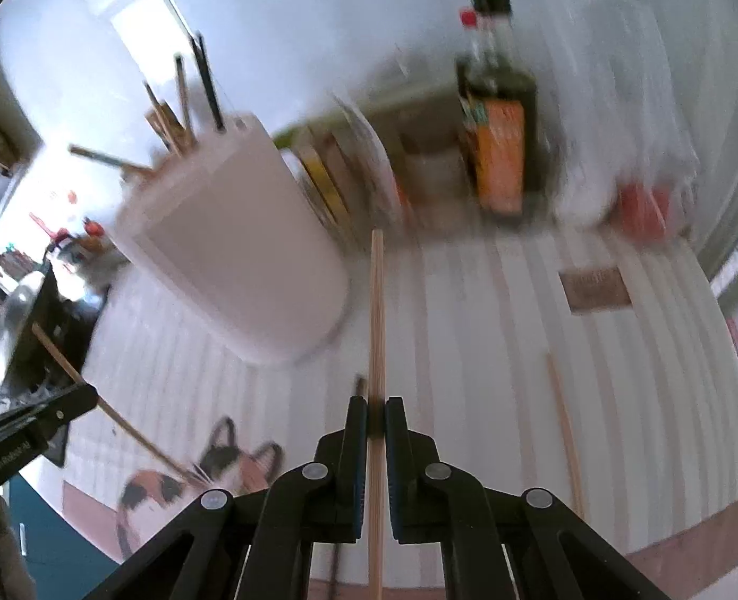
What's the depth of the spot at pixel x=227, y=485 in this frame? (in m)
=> about 0.260 metres
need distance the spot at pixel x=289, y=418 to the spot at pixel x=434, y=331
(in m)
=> about 0.158 metres
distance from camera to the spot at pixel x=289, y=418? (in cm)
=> about 28.4 centimetres
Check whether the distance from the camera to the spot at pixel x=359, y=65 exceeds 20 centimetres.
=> yep
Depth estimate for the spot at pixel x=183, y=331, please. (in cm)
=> about 36.5 centimetres
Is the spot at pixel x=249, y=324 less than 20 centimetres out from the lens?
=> nope
